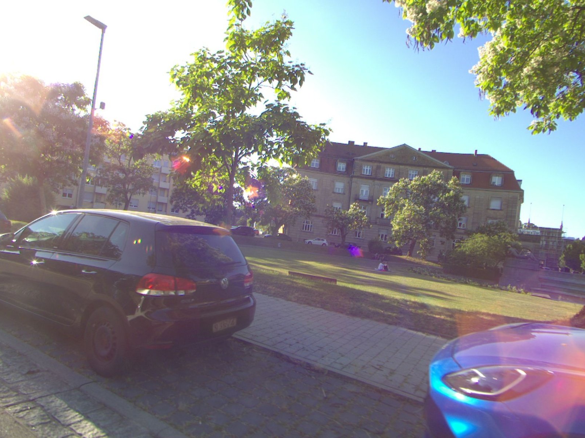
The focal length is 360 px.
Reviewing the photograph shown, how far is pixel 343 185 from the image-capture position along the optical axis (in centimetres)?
7207

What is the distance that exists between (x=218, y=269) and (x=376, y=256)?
48.2m

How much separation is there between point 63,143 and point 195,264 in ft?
41.8

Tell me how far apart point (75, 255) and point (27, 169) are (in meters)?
14.5

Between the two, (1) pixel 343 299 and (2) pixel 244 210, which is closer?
(1) pixel 343 299

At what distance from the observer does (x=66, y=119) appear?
1351 cm

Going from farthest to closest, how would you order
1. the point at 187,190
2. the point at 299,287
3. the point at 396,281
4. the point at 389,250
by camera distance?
the point at 389,250 → the point at 396,281 → the point at 187,190 → the point at 299,287

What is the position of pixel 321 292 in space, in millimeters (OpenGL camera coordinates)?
(659, -1604, -8160)

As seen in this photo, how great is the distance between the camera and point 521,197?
69.0 meters

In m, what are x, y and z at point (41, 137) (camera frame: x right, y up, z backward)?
(-8.38, 2.63, -11.97)

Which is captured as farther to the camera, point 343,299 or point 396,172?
point 396,172

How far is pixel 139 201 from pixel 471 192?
2476 inches

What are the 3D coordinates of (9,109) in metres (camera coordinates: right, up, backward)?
(-9.76, 3.63, -12.39)

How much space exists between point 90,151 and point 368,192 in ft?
205

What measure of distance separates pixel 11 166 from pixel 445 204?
47700mm

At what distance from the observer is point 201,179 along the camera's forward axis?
12.4m

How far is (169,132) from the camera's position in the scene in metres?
9.57

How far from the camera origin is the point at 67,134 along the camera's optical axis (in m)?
13.4

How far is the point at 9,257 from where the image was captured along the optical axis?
4087 mm

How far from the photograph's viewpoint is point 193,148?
8.96m

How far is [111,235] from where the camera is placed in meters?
3.54

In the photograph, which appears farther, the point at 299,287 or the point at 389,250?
the point at 389,250

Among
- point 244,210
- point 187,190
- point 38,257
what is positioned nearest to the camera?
point 38,257
